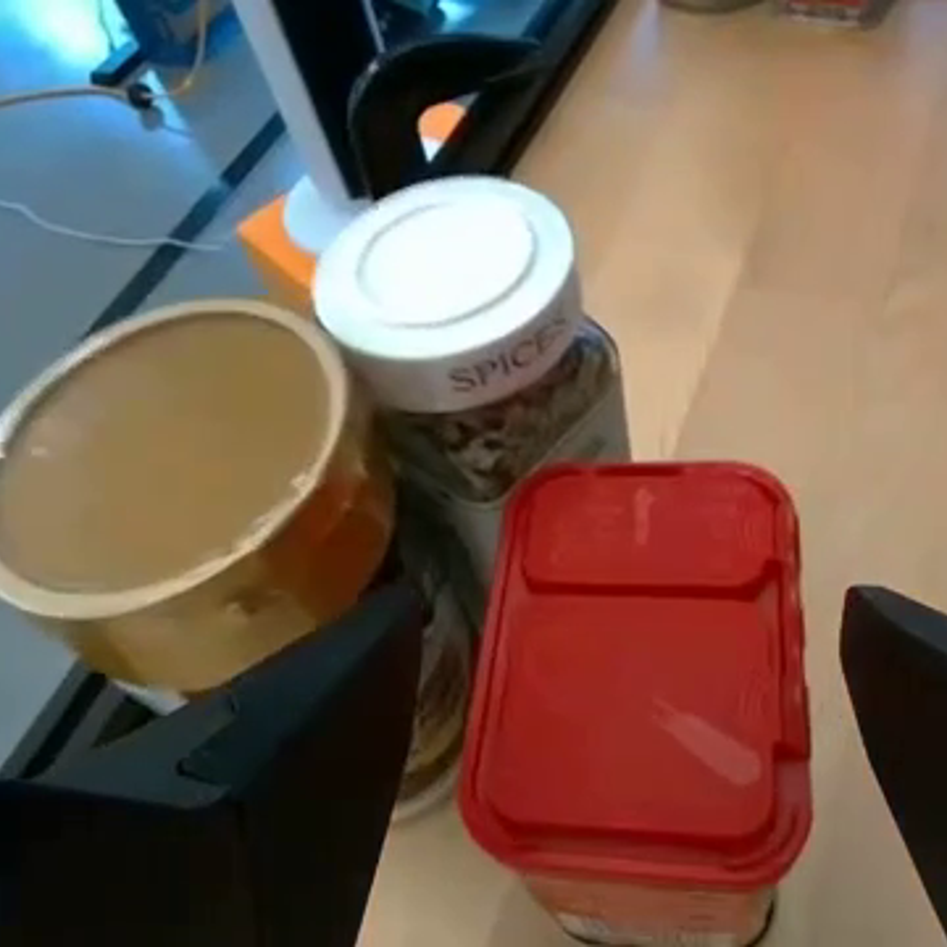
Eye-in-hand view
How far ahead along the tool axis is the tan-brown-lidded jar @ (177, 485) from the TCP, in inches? In the gripper's forward direction, the gap from the tips to the tan-brown-lidded jar @ (177, 485) measures 0.6 inches.
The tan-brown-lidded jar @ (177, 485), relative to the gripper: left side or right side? In this image, the tan-brown-lidded jar @ (177, 485) sits on the gripper's left.
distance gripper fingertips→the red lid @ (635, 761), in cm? Distance from the claw tips to the red lid @ (635, 761) is estimated at 2.0 centimetres.
